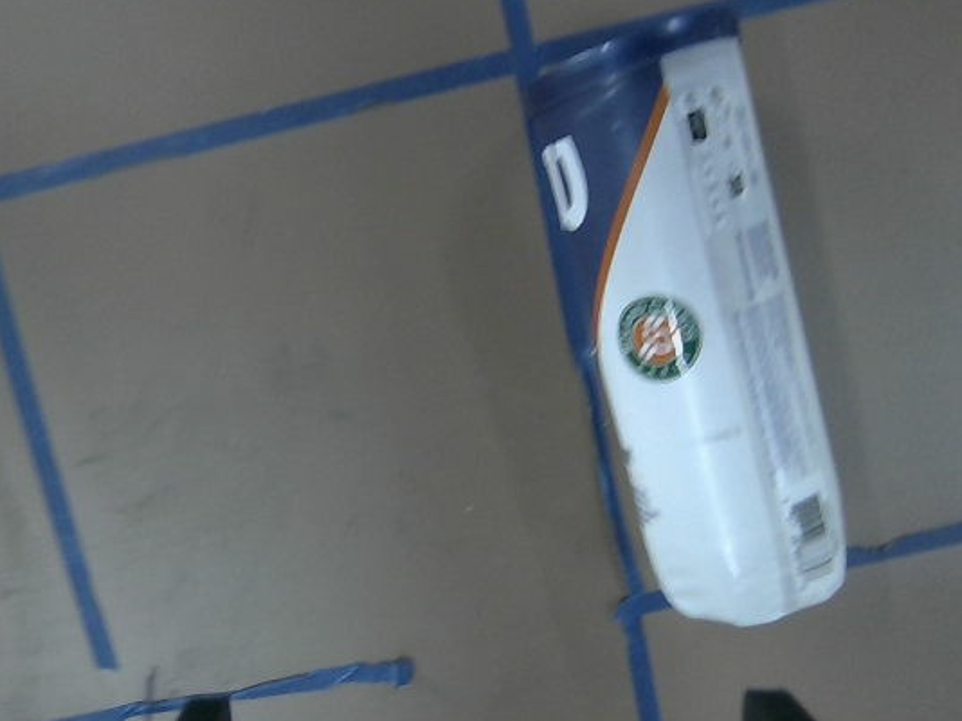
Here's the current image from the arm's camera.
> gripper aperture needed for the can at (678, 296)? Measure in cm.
9.2 cm.
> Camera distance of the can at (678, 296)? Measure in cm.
29.2 cm.
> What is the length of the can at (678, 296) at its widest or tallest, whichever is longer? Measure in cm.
21.9 cm.
